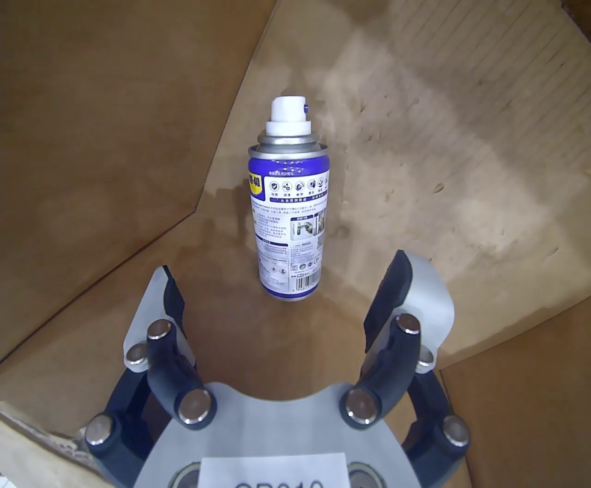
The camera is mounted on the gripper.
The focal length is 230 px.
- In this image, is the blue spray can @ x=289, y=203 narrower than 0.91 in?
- No
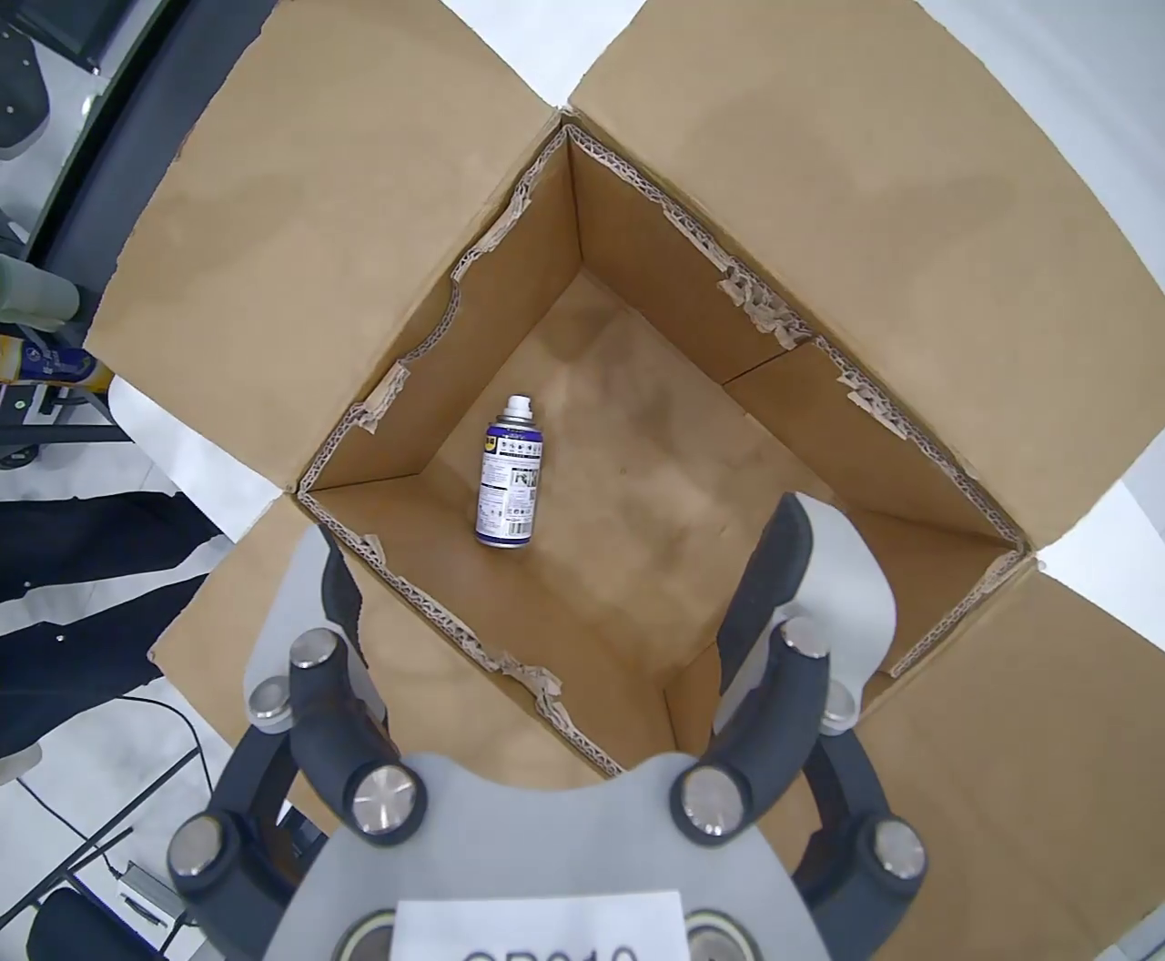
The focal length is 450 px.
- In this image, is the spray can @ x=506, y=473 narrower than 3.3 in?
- Yes
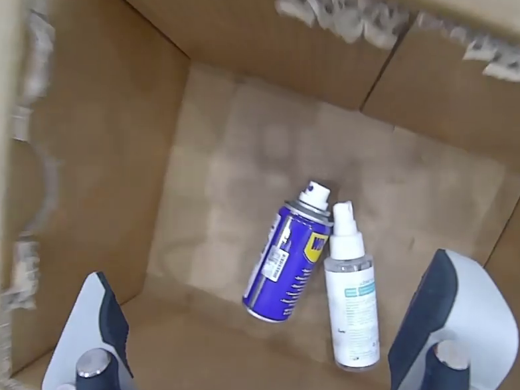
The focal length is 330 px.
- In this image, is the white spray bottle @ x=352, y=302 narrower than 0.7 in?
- No
